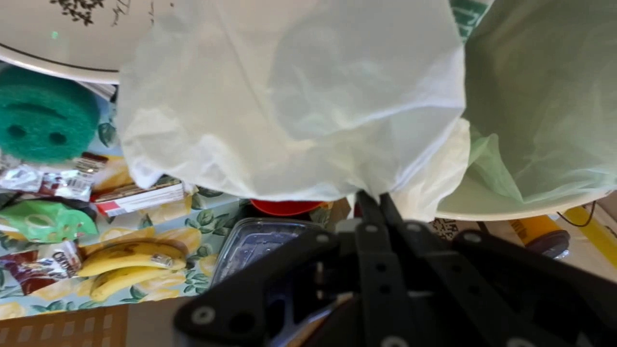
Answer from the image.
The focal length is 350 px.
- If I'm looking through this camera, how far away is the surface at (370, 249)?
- roughly 11.0 cm
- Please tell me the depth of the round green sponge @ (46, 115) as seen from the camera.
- roughly 33.6 cm
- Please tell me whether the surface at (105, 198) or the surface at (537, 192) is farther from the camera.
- the surface at (105, 198)
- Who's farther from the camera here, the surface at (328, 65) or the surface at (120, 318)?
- the surface at (120, 318)
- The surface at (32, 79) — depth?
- roughly 32.3 cm
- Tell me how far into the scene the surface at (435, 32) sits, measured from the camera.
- roughly 13.1 cm
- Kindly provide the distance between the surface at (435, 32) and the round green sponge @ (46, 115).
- roughly 36.1 cm
